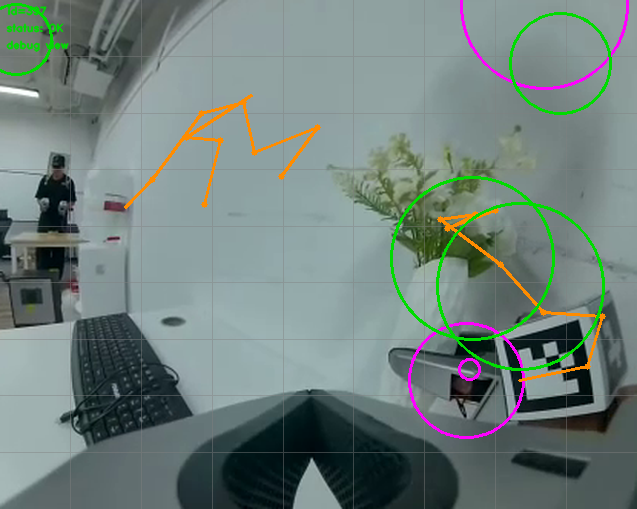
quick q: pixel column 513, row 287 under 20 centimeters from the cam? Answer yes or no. no
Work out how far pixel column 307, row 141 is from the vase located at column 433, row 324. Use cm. 44.7
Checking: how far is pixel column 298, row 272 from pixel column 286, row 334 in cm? 15.3
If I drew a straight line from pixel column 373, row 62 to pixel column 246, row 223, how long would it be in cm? 48.2
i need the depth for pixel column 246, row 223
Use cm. 59.9
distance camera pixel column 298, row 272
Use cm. 49.7
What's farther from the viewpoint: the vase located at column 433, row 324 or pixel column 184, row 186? pixel column 184, row 186
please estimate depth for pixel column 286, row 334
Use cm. 51.4
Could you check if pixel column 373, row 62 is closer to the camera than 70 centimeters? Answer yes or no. yes
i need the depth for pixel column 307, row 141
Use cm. 49.2
